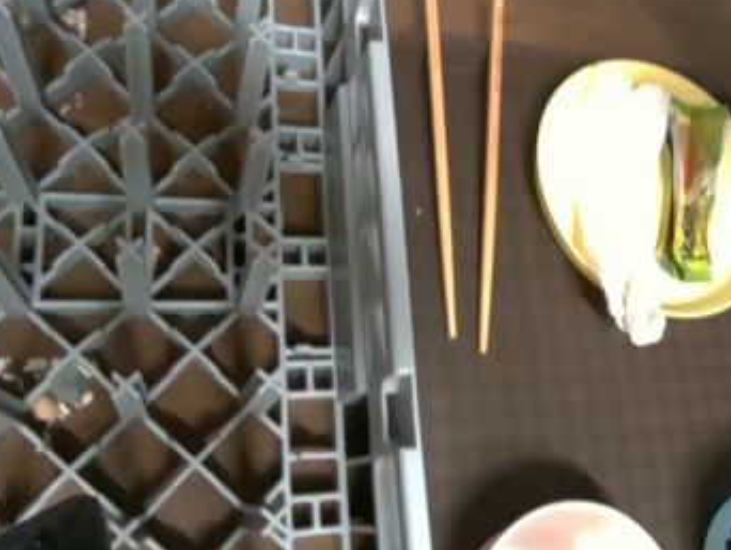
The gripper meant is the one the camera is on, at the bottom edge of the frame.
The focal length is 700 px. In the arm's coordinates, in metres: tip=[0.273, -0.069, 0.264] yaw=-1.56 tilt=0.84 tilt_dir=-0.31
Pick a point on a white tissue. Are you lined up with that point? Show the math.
White tissue: pixel (623, 125)
Where the gripper would land, going straight down: (233, 528)
Offset right in the image ≈ 0.234 m
Offset up in the image ≈ 0.263 m
Image right, in the arm's axes = (cos(yaw), sin(yaw)) = (cos(-1.56), sin(-1.56)) = (0.011, -1.000)
Image up, in the arm's axes = (-sin(yaw), cos(yaw)) = (1.000, 0.011)
Move = offset right × image right + offset up × image up = 0.234 × (0.011, -1.000) + 0.263 × (1.000, 0.011) = (0.266, -0.231) m
New position = tip + move = (0.273, -0.069) + (0.266, -0.231) = (0.539, -0.300) m
Length of the move = √(0.266² + (-0.231)²) = 0.352 m
Lined up (within 0.02 m)? 0.352 ≥ 0.02, so no
